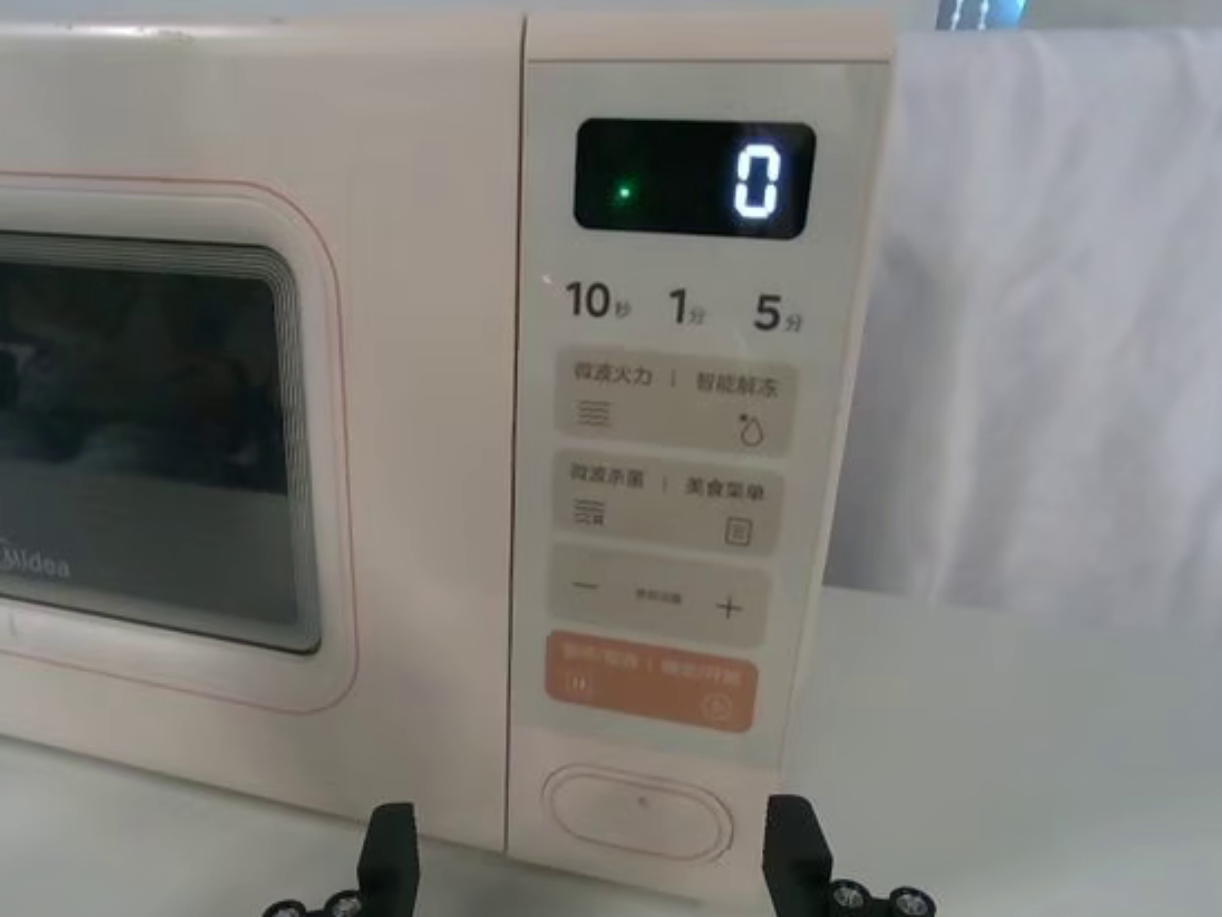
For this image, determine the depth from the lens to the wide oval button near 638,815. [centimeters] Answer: Roughly 26.3 cm.
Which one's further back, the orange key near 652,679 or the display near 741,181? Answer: The orange key lies farther out.
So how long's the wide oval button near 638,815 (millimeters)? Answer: It's 57 mm long.
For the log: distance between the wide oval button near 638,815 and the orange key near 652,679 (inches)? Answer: Around 1.9 in, point to point.
